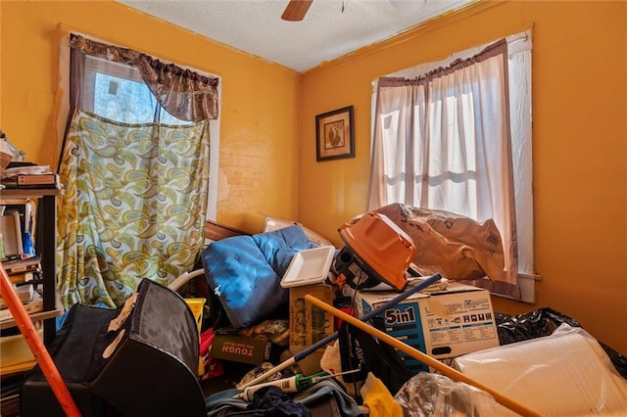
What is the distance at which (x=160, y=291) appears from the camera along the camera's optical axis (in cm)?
130

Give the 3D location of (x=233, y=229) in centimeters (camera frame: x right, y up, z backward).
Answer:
(-68, -18, -274)

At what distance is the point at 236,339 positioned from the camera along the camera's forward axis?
1803 mm

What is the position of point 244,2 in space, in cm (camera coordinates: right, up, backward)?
(-45, 133, -208)

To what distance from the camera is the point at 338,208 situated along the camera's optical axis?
9.66 ft

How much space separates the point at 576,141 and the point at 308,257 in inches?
64.5

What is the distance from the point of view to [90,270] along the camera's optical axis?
1950 mm

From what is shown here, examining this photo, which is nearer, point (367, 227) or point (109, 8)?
point (367, 227)

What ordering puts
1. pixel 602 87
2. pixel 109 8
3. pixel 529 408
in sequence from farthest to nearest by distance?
1. pixel 109 8
2. pixel 602 87
3. pixel 529 408

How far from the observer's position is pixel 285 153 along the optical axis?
3.18 metres

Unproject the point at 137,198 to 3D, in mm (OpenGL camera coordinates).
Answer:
(-1180, 69, -2166)

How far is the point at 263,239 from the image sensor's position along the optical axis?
2.39 m

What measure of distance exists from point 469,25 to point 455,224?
4.39 feet

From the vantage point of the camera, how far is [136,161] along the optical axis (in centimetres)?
217

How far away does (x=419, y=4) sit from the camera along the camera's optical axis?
1933 millimetres

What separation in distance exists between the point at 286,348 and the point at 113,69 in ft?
6.76

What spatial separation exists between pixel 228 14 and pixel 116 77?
864 mm

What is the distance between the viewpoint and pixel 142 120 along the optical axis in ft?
7.22

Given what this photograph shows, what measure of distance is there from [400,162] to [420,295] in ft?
4.14

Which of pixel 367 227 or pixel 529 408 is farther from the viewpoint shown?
pixel 367 227

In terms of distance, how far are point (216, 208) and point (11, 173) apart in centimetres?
154

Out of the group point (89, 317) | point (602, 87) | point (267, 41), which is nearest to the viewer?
point (89, 317)

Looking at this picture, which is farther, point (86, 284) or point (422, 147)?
point (422, 147)
